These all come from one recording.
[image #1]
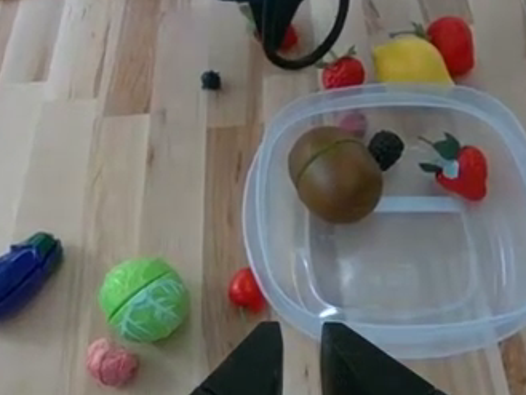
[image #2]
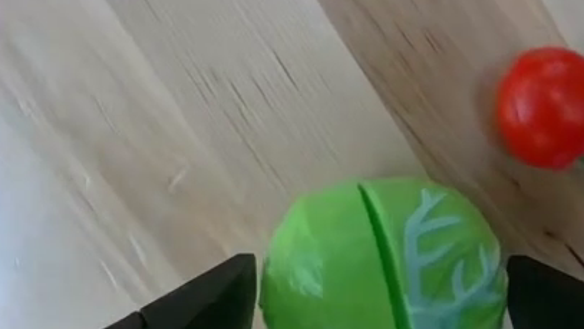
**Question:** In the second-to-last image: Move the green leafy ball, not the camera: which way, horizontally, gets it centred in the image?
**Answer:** Right.

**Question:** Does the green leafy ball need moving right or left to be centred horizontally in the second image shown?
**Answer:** Left.

